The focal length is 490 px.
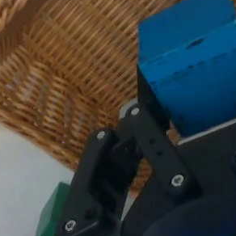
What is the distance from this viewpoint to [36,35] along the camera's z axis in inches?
14.33

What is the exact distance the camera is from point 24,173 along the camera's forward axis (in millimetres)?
475

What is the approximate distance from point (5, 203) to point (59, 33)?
219 millimetres

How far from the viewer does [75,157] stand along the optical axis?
37.3cm

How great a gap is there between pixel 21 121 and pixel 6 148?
0.114 meters

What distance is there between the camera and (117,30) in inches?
13.95

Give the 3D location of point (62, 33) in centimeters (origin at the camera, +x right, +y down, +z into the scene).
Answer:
(-4.0, -6.1, 36.1)

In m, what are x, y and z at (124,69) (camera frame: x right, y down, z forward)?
(0.005, -0.037, 0.375)

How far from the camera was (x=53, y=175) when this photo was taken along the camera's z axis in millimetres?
474

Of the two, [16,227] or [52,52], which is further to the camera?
[16,227]

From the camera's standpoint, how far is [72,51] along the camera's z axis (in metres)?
0.368

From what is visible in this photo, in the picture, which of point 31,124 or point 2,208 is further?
point 2,208

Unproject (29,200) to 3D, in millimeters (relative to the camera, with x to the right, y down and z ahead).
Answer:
(-89, 82, 498)

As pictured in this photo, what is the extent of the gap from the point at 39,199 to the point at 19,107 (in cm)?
16.6

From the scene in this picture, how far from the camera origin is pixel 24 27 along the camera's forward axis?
35.9cm

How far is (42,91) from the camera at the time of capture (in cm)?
37.2

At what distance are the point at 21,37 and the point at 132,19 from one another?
83 millimetres

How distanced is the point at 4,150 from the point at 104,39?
0.161 m

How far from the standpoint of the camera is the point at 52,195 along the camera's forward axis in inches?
19.16

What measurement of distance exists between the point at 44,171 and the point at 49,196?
36 mm
